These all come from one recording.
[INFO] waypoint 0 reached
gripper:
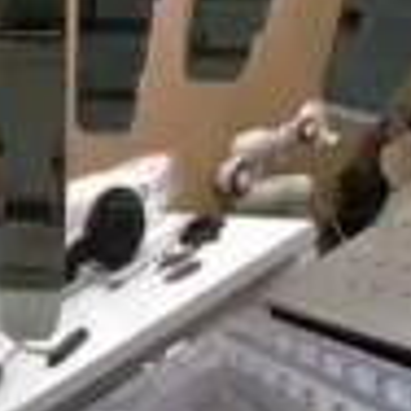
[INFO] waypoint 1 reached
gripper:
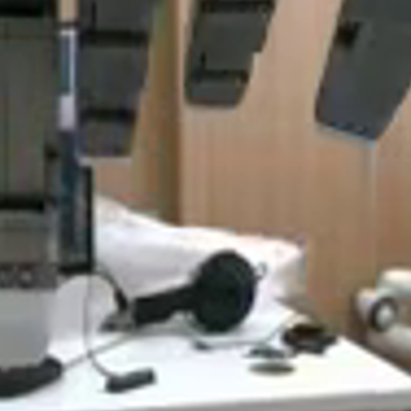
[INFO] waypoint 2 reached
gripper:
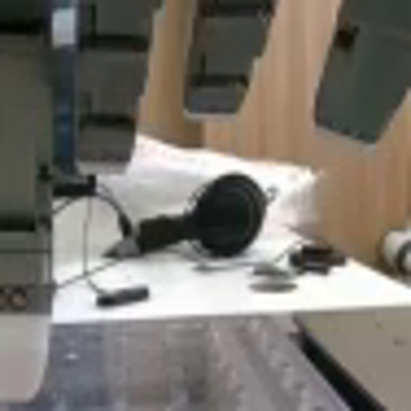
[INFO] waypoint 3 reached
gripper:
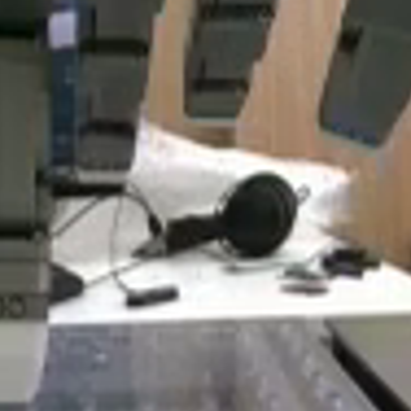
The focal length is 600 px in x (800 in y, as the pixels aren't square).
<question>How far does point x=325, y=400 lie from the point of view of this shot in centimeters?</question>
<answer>24.4 cm.</answer>
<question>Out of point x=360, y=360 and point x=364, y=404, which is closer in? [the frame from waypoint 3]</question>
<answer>Point x=364, y=404 is closer.</answer>
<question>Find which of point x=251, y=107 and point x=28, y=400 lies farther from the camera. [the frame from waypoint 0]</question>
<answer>The farther one is point x=251, y=107.</answer>
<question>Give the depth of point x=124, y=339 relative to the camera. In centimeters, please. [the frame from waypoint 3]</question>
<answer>Somewhere near 32.1 cm.</answer>
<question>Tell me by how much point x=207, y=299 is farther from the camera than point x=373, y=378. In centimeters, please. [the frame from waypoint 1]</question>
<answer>22.1 cm, approximately.</answer>
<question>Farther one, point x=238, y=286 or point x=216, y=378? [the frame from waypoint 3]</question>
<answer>Point x=238, y=286 sits farther back.</answer>
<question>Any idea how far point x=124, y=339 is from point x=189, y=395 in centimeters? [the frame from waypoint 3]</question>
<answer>8.2 cm or so.</answer>
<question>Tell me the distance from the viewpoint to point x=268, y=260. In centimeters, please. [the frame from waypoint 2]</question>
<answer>Maybe 92.2 cm.</answer>
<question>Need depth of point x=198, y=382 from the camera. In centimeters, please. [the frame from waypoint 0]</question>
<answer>37.8 cm from the camera.</answer>
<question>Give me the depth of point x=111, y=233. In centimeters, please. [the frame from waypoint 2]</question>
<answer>Roughly 111.7 cm.</answer>
